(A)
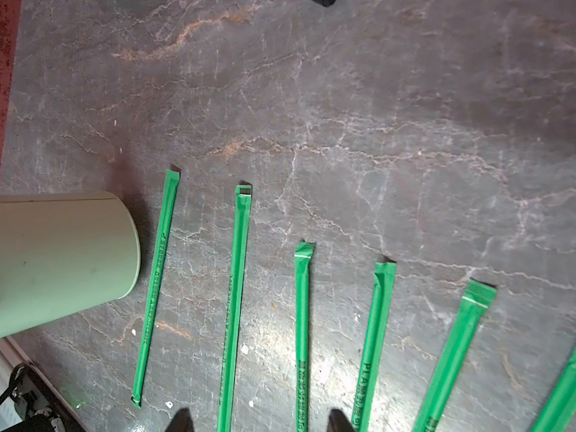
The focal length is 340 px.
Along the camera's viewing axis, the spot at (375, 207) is 23.7cm out.
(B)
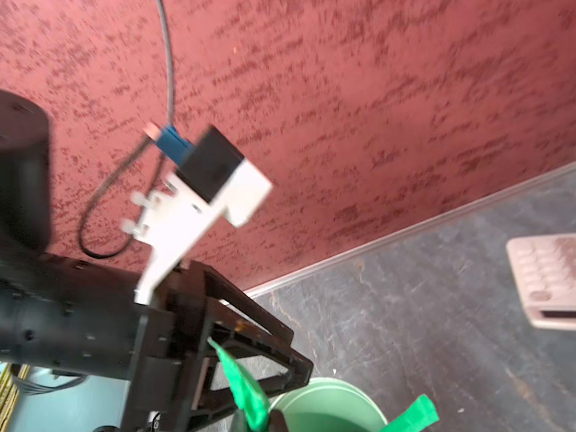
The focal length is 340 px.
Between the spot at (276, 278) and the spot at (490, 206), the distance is 36.3cm.
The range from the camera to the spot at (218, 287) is 21.9cm.
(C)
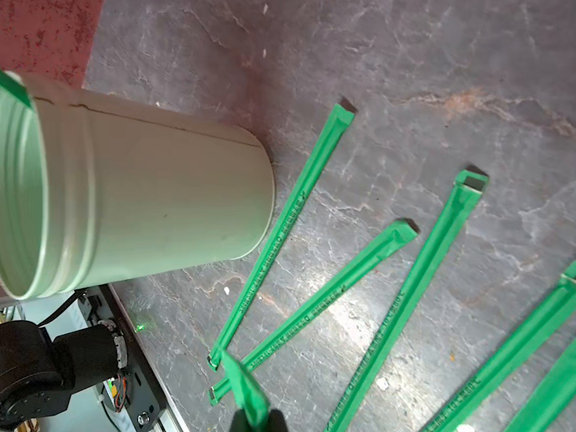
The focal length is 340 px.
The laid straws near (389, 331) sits 21.2cm from the camera.
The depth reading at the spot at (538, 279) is 17.3cm.
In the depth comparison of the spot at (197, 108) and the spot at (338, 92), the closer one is the spot at (338, 92).
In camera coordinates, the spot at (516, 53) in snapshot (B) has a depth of 46.6cm.
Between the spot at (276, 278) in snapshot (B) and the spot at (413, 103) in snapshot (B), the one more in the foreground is the spot at (413, 103) in snapshot (B).
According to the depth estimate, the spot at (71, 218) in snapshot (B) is 48.8cm from the camera.
